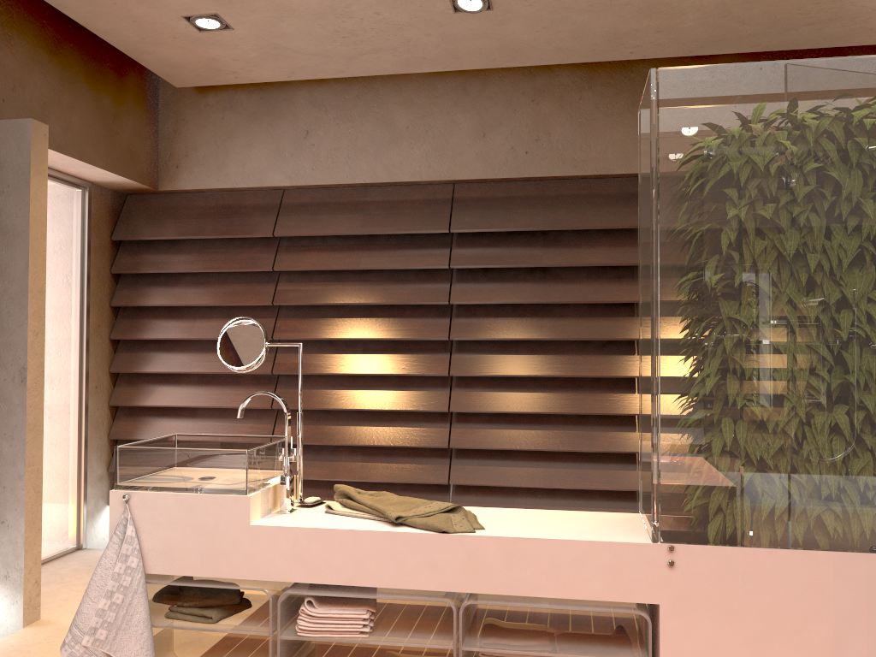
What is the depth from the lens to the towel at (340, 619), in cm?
214.6
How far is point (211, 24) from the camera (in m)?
3.260
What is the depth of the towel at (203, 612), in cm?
224.5
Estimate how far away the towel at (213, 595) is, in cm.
229.4
